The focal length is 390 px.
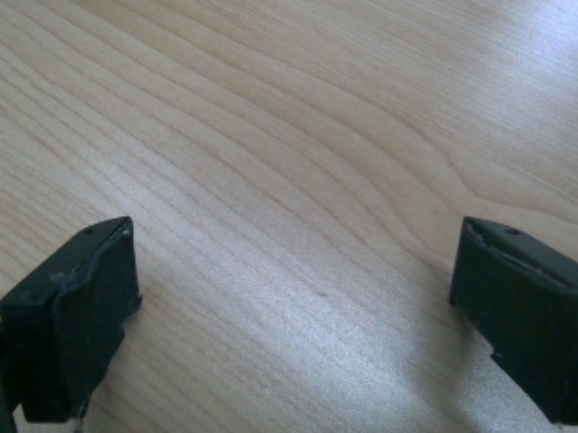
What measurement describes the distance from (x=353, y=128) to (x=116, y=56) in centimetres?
9.1

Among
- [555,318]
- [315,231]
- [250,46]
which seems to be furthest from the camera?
[250,46]

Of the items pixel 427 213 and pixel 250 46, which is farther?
pixel 250 46

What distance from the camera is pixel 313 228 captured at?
4.46 inches

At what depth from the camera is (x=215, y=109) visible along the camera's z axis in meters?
0.132

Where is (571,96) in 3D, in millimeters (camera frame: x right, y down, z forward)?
(99, -42, 144)

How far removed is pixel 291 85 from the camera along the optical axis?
13.9 centimetres

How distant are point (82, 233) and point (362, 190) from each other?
0.078 m

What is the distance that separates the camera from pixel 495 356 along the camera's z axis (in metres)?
0.084

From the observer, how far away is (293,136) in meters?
0.128

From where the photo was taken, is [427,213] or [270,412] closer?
[270,412]

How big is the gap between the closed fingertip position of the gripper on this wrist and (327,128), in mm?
41

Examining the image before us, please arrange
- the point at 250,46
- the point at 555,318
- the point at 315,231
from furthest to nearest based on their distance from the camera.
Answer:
the point at 250,46
the point at 315,231
the point at 555,318

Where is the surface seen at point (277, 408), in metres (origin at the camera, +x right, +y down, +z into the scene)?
(-0.003, 0.045, 0.091)

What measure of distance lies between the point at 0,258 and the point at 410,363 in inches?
4.39

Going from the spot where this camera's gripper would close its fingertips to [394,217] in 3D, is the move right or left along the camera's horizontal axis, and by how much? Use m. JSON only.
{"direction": "right", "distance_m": 0.030}

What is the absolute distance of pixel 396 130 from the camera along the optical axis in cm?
13.2

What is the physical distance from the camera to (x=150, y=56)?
14.2 cm

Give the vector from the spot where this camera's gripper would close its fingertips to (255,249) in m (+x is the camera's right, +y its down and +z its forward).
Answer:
(-0.010, 0.003, -0.004)

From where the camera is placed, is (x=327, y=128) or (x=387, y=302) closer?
(x=387, y=302)

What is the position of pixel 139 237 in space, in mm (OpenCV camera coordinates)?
(-42, 6, 108)

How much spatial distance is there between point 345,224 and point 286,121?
0.041 meters

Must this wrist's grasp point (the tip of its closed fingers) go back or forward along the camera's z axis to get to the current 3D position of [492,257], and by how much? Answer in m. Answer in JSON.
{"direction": "back", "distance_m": 0.036}

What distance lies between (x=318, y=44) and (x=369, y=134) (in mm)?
46

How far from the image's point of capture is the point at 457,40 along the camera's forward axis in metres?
0.155

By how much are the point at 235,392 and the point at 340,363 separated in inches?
1.03

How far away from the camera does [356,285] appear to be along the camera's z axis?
0.106m
